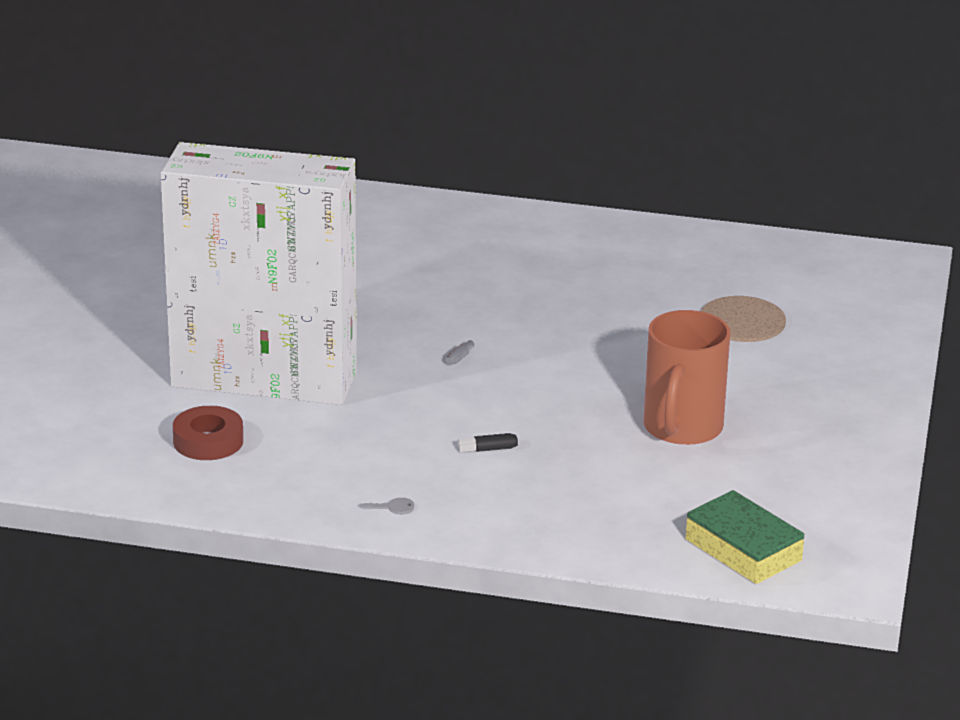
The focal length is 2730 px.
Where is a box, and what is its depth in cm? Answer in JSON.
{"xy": [260, 272], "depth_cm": 249.3}
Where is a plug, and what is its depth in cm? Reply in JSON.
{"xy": [488, 442], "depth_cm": 248.2}
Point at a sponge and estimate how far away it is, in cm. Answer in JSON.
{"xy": [745, 536], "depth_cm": 232.5}
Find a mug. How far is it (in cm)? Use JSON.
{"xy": [686, 376], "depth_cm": 246.5}
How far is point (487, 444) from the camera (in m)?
2.481
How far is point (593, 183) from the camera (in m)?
4.698
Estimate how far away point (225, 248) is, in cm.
248.6
